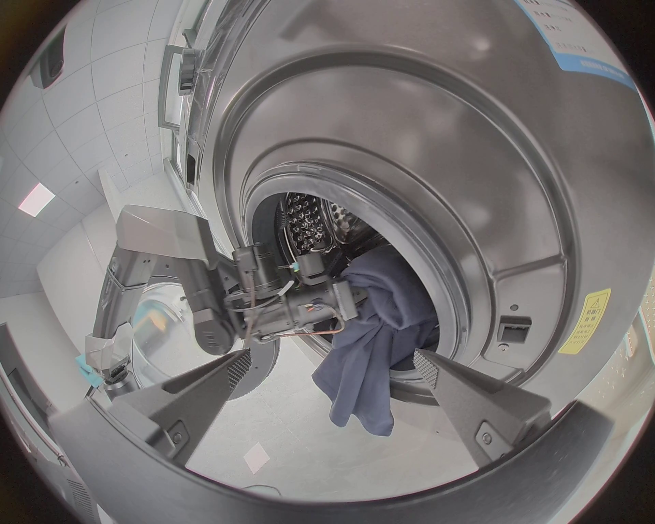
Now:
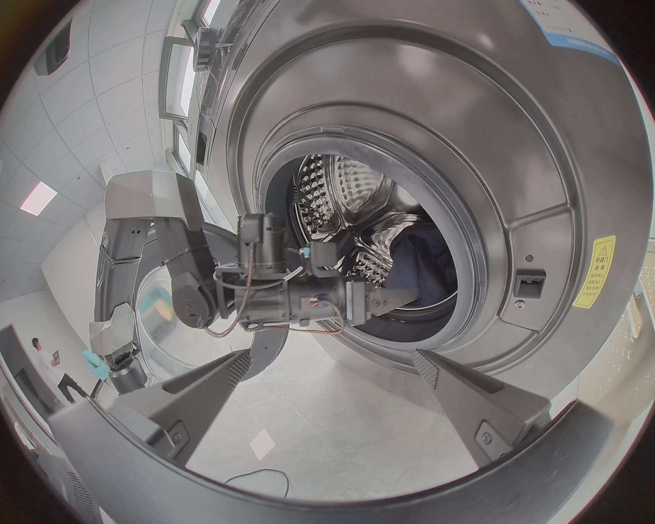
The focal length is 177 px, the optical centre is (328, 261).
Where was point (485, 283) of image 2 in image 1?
[467, 328]
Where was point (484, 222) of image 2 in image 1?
[467, 270]
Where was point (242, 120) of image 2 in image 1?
[225, 148]
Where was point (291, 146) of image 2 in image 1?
[271, 181]
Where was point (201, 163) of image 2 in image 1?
[191, 182]
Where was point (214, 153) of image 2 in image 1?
[203, 176]
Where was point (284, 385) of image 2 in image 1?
[276, 402]
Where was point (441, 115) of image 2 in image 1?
[423, 159]
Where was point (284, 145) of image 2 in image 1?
[264, 179]
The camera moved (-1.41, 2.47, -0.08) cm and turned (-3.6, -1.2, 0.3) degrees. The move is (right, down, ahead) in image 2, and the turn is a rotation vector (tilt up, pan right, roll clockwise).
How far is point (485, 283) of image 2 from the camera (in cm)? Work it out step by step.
Match in image 1: (467, 328)
Lens distortion: too large to triangulate
Depth by eye ≈ 10.3 cm
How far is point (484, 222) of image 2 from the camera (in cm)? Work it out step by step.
Match in image 1: (467, 270)
Lens distortion: too large to triangulate
Depth by eye ≈ 8.6 cm
